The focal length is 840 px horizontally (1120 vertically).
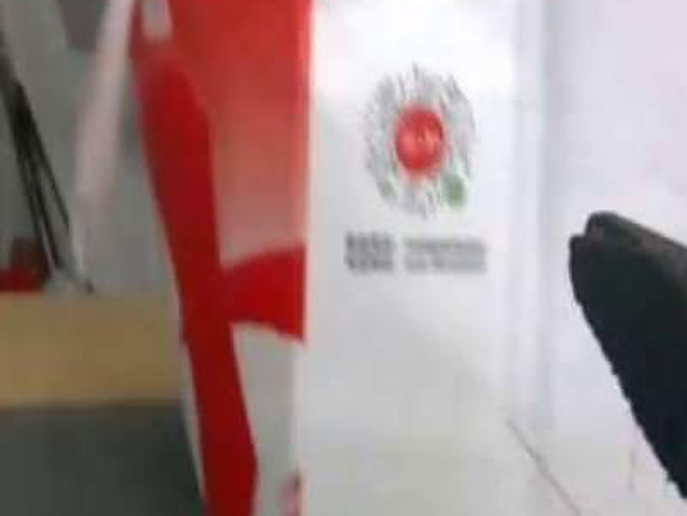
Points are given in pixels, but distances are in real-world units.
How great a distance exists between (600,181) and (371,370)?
0.10m

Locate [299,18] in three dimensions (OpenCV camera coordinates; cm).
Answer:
(-1.7, -6.9, 32.5)

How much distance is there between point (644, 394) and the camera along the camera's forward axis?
0.404ft

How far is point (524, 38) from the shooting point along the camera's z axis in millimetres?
343

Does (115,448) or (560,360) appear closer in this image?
(560,360)

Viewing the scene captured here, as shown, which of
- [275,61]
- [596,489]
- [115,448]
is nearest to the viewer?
[275,61]

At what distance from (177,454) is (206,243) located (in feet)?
0.74

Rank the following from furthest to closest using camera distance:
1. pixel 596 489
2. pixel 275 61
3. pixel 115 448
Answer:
pixel 115 448 > pixel 596 489 > pixel 275 61

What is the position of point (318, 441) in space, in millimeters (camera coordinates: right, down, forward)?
(-11, 56, 345)

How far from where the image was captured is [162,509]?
1.632ft

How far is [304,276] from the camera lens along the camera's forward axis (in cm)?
33.6

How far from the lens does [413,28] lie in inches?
13.12

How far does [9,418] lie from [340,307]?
0.35 m

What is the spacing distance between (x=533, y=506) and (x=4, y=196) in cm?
260.6

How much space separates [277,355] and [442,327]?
0.214 ft

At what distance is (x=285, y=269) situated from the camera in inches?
13.33

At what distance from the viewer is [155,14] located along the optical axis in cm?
37.3

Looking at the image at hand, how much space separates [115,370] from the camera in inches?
26.83

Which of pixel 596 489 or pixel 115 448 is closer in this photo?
pixel 596 489

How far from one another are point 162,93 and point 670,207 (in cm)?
21.3

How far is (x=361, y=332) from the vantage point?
1.120 ft

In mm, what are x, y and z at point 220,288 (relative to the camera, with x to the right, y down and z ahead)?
(-54, 10, 363)

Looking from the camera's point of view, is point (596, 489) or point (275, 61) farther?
point (596, 489)
